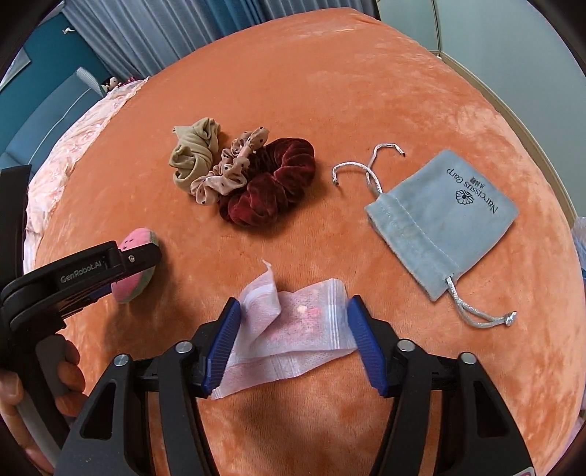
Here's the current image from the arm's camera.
Length of the straight line joining the spot at pixel (459, 349) and the spot at pixel (209, 93)? Give it in cm. Digits only.
49.7
Need depth of the spot at pixel (209, 93) from the camera. Give it in cm. Digits only.
34.1
Which is closer: the spot at pixel (459, 349), the spot at pixel (356, 237)?
spot at pixel (459, 349)
Depth of the spot at pixel (341, 416) from the viewer? Give it in cm. Digits only.
9.2
What's the spatial distance between the spot at pixel (341, 416) and the spot at pixel (238, 188)? Give it in cm. Digits only.
15.3
The spot at pixel (135, 189) — depth? Give it in cm. Digits only.
26.0
What is the true 3D distance from the spot at pixel (135, 189) to the spot at pixel (407, 351)? Give it in cm. Digits only.
35.0
